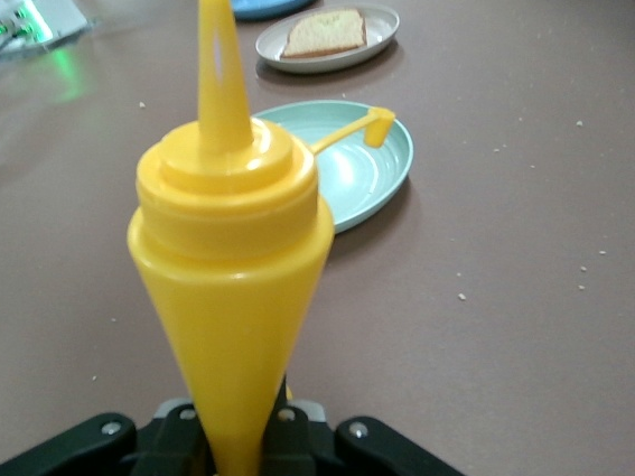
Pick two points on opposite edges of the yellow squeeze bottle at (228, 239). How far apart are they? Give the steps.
Physical span ≈ 4.0 cm
Edge pixels: (136, 212), (321, 268)
Span in pixels = √((321 − 136)² + (268 − 212)²) = 193 px
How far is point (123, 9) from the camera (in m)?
1.070
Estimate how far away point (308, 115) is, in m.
0.446
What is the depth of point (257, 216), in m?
0.079
